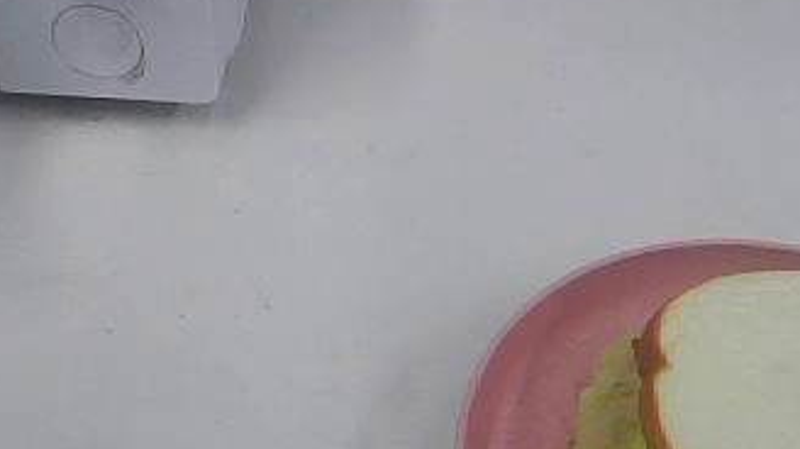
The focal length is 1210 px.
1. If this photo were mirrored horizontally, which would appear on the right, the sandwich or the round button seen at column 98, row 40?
the round button
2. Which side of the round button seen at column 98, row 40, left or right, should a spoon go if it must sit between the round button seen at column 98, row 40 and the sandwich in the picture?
right
